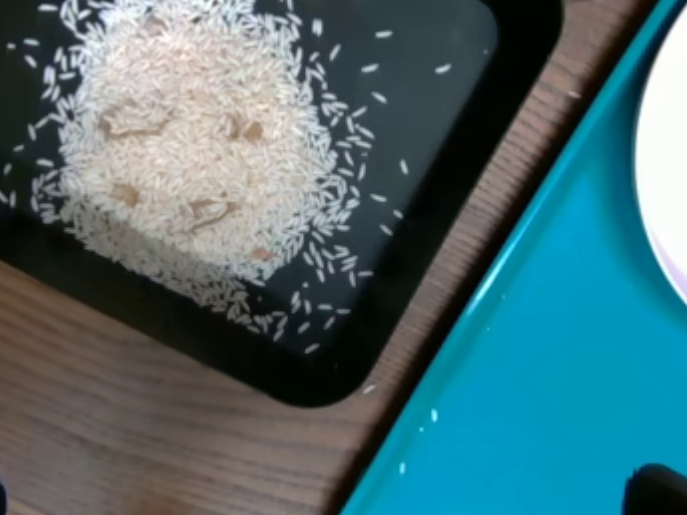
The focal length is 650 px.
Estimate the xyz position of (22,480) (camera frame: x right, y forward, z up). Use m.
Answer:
(-0.145, 0.285, -0.101)

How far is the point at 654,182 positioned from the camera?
275mm

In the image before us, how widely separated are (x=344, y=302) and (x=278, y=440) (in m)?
0.070

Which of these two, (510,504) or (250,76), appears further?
(510,504)

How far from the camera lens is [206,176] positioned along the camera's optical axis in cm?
26.5

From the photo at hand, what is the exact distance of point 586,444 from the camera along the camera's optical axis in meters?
0.300

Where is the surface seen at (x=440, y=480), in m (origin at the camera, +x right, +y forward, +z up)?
(0.044, 0.297, -0.102)

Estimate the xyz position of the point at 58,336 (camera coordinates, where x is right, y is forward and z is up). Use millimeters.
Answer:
(-124, 276, -34)

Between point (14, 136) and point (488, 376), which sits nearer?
point (14, 136)

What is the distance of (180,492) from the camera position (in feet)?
0.954

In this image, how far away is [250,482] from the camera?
29.3cm

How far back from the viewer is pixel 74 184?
0.862 ft

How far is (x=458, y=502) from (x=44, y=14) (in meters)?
0.275

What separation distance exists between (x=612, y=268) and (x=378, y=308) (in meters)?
0.105

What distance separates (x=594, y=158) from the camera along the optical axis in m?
0.279

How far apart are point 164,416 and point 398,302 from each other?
11.8 cm

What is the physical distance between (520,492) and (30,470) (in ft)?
0.731

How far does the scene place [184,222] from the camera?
0.268m

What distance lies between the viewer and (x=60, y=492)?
11.30 inches

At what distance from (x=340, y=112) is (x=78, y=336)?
148mm

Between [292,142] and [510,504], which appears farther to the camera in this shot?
[510,504]
